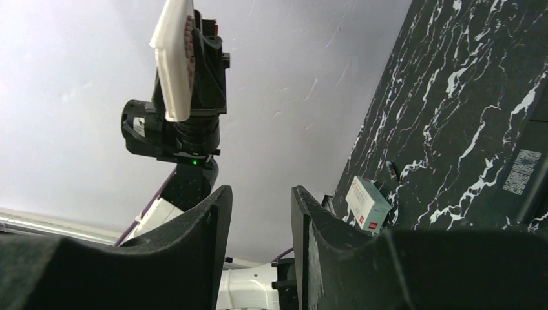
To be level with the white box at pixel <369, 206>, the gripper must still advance 15.6 centimeters.
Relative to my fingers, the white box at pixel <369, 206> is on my right.
